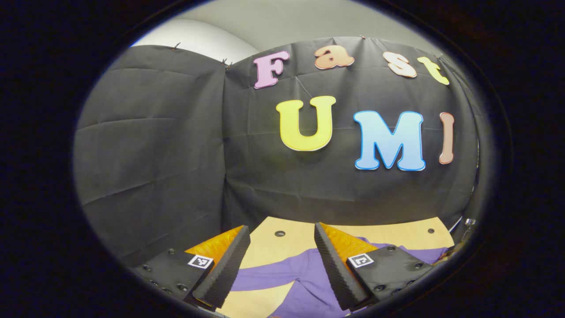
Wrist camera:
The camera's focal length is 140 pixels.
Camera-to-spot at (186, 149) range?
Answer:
0.847 meters
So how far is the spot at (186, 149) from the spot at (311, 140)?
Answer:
0.865 meters
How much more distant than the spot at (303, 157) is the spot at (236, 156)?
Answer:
0.263 meters
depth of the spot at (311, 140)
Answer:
0.756 meters
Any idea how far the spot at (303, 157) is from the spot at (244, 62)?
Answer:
1.120 meters
